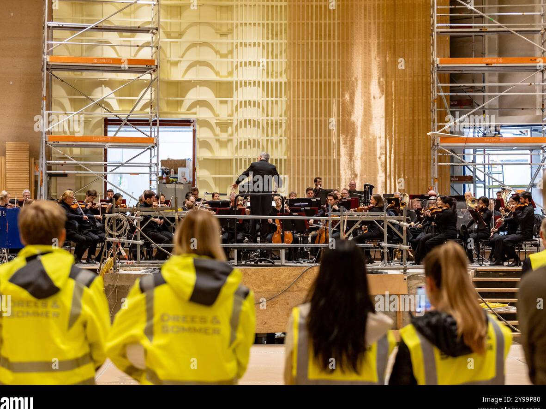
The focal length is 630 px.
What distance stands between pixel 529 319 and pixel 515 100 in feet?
52.2

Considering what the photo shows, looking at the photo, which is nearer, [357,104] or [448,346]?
[448,346]

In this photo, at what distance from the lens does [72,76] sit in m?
16.9

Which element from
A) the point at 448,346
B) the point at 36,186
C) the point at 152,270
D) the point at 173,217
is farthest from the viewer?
the point at 36,186

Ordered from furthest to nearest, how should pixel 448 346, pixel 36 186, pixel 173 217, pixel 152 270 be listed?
pixel 36 186
pixel 173 217
pixel 152 270
pixel 448 346

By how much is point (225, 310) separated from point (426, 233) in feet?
30.7

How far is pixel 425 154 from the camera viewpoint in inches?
650

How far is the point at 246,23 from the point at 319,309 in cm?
1582

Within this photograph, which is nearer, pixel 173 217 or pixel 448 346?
pixel 448 346

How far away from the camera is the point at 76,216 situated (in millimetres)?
10257

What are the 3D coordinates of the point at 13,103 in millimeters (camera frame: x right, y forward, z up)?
(-6920, 16574, 2679)

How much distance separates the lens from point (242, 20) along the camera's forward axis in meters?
17.2

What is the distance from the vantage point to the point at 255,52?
17190 millimetres

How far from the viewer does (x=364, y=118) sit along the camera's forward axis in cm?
1687

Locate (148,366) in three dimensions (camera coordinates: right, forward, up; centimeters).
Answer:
(-51, 254, -66)

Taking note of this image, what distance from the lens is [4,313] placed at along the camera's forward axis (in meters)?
2.61

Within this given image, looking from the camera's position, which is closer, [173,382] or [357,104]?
[173,382]

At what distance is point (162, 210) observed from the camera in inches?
351

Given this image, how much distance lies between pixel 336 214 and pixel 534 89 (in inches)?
373

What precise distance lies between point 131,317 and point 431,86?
14.4 metres

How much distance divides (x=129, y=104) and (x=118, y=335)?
15232 mm

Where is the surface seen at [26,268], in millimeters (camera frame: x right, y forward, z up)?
(-1026, 2592, -265)
